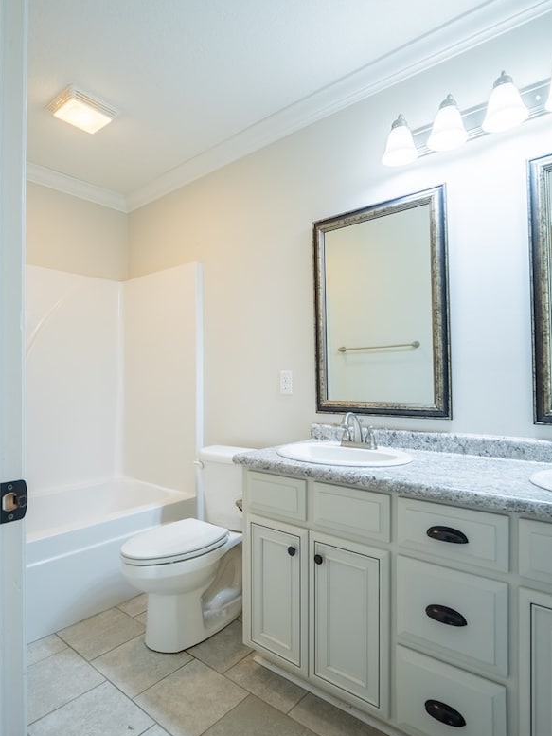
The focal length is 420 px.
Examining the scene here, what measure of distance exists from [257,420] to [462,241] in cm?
132

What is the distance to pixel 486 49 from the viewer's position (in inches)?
62.8

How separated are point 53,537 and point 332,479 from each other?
4.74 ft

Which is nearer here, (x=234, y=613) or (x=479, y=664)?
(x=479, y=664)

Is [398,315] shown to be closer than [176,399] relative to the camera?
Yes

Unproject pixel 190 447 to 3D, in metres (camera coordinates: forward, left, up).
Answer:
(2.60, 0.53, -0.49)

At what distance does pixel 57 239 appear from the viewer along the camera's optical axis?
2.82 m

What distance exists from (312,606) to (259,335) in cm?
135

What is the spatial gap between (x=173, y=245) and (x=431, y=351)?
1.90 m

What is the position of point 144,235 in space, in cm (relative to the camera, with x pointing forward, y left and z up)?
(307, 96, 97)

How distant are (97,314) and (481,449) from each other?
8.47ft

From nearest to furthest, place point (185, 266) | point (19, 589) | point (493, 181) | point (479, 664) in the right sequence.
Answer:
1. point (19, 589)
2. point (479, 664)
3. point (493, 181)
4. point (185, 266)

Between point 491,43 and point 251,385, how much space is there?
1.78 m

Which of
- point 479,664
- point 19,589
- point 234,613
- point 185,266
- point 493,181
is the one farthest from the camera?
point 185,266

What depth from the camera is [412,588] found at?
1.19 m

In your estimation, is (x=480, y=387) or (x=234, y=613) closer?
(x=480, y=387)

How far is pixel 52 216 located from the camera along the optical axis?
2788 mm

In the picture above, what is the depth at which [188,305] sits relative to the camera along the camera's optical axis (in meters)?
2.64

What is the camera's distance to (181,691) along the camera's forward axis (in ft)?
5.01

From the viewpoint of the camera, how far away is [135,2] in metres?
1.53

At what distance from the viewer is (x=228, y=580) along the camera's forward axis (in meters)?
2.12

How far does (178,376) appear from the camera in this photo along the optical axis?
2.69 m

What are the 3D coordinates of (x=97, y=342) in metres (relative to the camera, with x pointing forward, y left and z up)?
(2.99, 1.28, 0.18)
